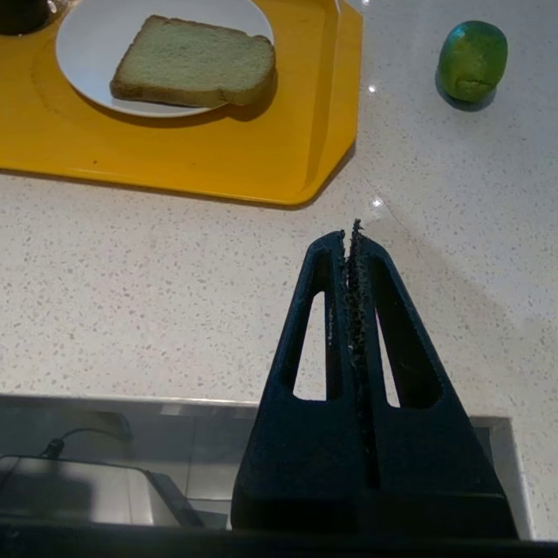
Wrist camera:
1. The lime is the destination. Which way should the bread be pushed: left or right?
right
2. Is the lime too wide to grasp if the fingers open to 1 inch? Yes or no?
yes
